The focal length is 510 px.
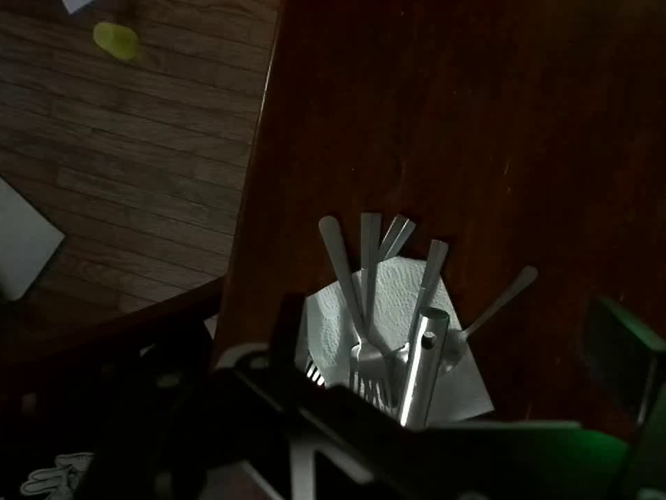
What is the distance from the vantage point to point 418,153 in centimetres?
44.5

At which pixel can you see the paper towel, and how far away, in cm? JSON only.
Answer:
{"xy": [399, 298], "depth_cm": 46.2}

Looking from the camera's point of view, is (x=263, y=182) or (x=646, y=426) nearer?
(x=646, y=426)

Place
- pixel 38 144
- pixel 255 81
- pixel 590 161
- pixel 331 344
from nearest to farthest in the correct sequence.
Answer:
pixel 590 161
pixel 331 344
pixel 255 81
pixel 38 144

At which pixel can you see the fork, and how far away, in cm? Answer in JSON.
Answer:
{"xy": [352, 312], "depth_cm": 47.0}

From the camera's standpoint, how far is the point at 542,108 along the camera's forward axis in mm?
421

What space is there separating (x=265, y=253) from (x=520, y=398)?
27.1 cm

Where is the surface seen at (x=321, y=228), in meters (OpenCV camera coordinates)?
(-0.010, -0.020, 0.469)

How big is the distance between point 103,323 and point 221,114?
82.3cm

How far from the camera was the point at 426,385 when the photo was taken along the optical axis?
1.251 ft

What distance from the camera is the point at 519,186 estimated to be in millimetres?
433

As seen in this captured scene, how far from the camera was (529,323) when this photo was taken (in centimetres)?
44.8

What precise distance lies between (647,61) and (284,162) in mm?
312

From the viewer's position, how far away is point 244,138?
128.1 cm

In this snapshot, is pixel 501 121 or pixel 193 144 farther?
pixel 193 144

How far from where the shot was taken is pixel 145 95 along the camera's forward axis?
4.315 feet

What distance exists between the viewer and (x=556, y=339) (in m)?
0.45

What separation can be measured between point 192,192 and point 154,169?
11.8cm

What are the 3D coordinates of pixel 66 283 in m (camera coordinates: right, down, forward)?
(-0.738, 0.094, 1.439)
